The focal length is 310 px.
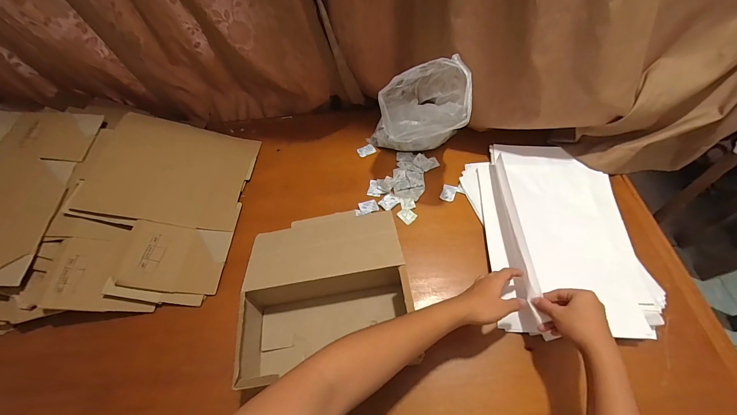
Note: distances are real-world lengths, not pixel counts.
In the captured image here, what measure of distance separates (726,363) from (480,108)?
1.838 feet

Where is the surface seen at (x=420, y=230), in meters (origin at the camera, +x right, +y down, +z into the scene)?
(0.108, 0.048, 0.639)

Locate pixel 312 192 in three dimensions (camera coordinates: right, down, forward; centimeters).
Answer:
(-13.4, -3.7, 73.6)

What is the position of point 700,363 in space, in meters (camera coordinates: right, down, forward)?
(0.506, 0.237, 0.472)

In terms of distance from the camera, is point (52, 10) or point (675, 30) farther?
point (52, 10)

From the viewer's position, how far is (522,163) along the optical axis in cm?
68.9

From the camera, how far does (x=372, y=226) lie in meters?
0.589

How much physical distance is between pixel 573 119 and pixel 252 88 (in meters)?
0.768

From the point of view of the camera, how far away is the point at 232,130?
849 mm

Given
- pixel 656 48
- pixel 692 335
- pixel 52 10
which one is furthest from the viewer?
pixel 52 10

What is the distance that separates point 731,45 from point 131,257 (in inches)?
45.22

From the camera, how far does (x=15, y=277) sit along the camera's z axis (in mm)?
617

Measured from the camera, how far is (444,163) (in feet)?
2.359

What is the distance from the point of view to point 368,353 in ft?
1.054

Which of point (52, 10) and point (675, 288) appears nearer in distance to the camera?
point (675, 288)

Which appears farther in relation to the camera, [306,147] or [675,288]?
[306,147]

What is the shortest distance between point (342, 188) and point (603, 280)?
1.766 feet

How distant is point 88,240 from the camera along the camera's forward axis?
0.599 metres

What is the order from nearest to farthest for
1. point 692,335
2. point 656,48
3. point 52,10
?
point 692,335
point 656,48
point 52,10

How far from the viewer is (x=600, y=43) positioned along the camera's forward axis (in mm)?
492

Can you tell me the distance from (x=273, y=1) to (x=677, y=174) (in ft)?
3.699

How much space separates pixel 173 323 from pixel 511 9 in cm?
79.9

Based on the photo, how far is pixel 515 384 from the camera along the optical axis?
0.474 m
